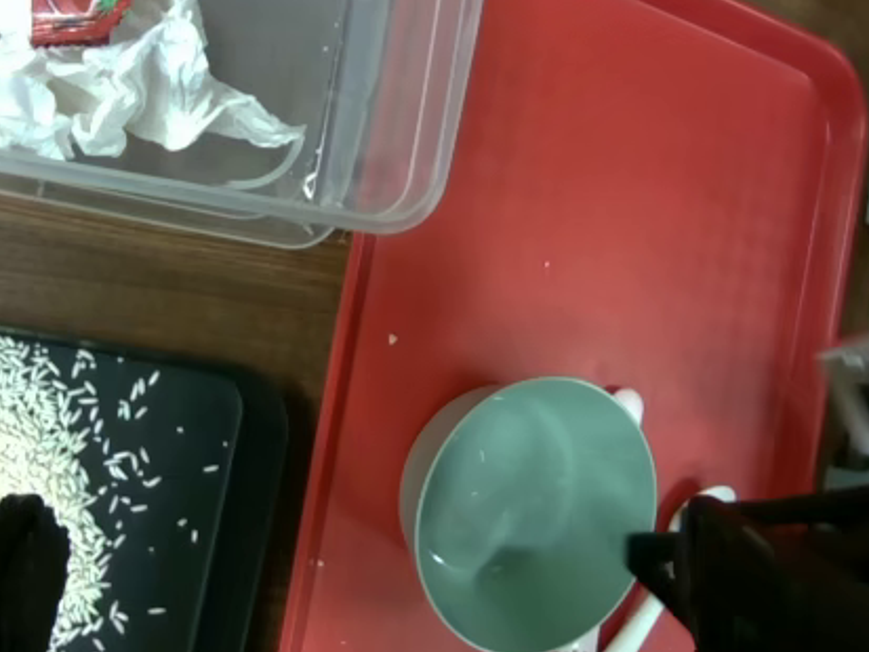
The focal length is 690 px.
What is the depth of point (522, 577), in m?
0.33
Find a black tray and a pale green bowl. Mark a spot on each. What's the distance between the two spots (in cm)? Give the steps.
Black tray: at (194, 579), depth: about 28.0 cm
Pale green bowl: at (527, 497), depth: about 33.2 cm
Gap in the image plane: about 14.9 cm
Depth gap = 33.2 - 28.0 = 5.2 cm
Distance = sqrt(gap in the image plane^2 + depth gap^2) = sqrt(14.9^2 + 5.2^2) = 15.8 cm
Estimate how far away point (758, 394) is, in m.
0.39
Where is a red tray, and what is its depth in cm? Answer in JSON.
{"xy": [625, 257], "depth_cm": 35.3}
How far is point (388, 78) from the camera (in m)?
0.29
